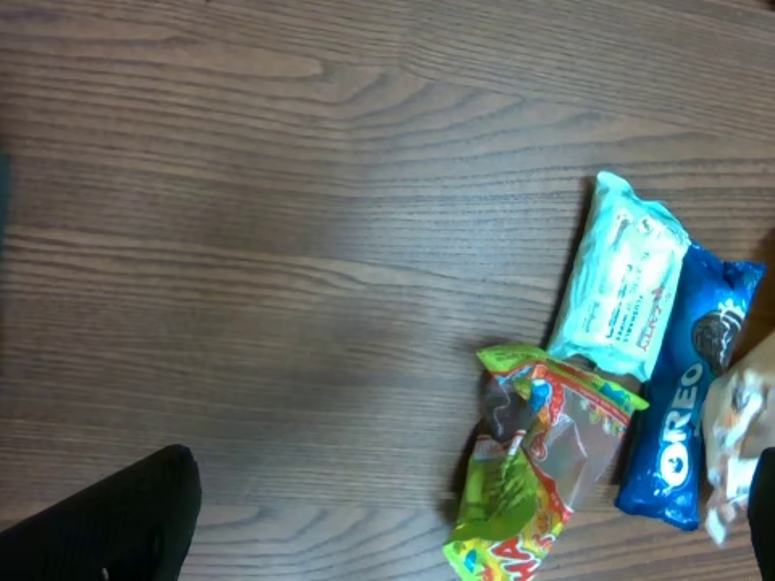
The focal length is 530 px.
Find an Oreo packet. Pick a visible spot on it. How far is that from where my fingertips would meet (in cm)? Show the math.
Where the fingertips would meet: at (461, 477), depth ≈ 9.5 cm
Oreo packet: at (717, 284), depth ≈ 34.3 cm
Ahead = object depth - fingertip depth = 34.3 - 9.5 = 24.8 cm
Right of the fingertips ≈ 16.5 cm
Down from the fingertips ≈ -3.9 cm
Straight-line distance = √(ahead² + right² + down²) = √(24.8² + 16.5² + (-3.9)²) = 30.0 cm
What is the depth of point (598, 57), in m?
0.36
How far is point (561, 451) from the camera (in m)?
0.31
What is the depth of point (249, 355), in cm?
32.7
